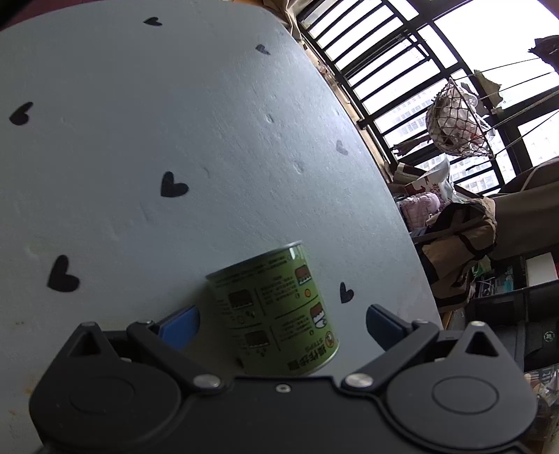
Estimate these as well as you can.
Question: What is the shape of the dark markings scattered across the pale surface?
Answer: The dark markings are shaped like hearts.

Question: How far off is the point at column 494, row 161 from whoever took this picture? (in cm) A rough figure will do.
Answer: Relative to the camera, the point at column 494, row 161 sits at a depth of 119 cm.

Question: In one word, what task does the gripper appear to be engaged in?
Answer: Grasping

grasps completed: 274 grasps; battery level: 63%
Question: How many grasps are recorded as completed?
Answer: 274 grasps

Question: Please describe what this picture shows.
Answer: A green cylindrical object with printed text and pictures is on a pale grey surface with dark heart markings, with black gripper fingers in the foreground and a barred window and clutter in the background.

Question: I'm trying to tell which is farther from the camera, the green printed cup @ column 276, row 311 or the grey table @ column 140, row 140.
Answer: Depth comparison of the green printed cup @ column 276, row 311 and the grey table @ column 140, row 140: the farther is the grey table.

